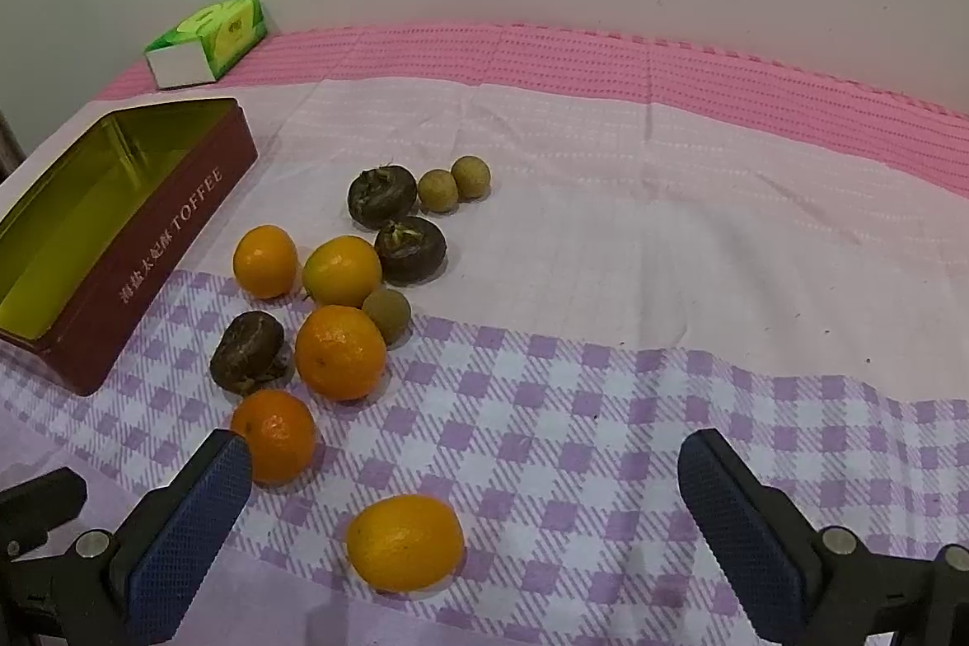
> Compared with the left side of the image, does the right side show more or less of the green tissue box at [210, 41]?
less
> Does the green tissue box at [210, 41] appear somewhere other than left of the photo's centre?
no
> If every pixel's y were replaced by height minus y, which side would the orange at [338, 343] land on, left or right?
left
